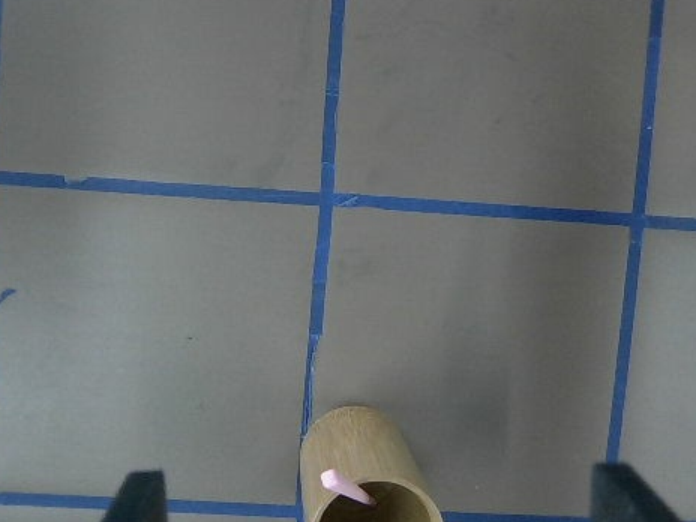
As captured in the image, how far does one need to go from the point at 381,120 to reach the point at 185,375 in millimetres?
238

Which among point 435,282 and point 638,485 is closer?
point 638,485

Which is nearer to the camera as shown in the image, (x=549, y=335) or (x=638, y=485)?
(x=638, y=485)

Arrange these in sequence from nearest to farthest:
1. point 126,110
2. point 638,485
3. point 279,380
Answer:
point 638,485 → point 126,110 → point 279,380

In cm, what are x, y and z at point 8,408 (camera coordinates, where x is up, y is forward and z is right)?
(-10.9, 51.1, -25.1)

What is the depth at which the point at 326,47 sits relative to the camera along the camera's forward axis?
0.499m

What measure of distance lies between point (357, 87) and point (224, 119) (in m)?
0.100

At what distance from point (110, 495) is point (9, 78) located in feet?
1.032

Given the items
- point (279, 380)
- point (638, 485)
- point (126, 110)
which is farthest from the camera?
point (279, 380)

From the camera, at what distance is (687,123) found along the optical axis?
1.734ft

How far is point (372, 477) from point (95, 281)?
0.247 meters

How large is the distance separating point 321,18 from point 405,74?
0.073 meters

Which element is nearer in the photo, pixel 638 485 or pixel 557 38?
pixel 638 485

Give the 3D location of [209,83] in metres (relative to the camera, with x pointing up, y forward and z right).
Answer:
(0.128, 0.496, -0.100)

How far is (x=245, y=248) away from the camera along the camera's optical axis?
511 mm

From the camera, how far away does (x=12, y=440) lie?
51.4 cm

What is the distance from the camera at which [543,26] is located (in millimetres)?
511

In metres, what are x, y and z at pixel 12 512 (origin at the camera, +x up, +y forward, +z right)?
(-0.188, 0.520, -0.250)

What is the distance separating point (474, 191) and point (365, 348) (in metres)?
0.143

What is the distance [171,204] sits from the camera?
0.503 metres

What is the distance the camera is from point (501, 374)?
1.767ft

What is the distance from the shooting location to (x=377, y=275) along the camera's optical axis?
1.713 feet

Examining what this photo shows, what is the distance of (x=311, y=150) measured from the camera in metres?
0.507
